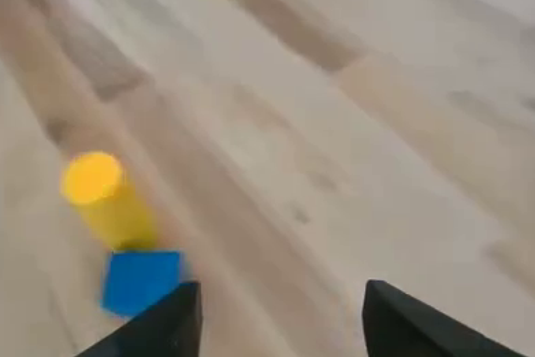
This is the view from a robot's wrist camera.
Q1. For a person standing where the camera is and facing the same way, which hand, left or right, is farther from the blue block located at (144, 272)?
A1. right

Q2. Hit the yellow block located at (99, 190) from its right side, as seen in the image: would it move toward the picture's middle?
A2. no

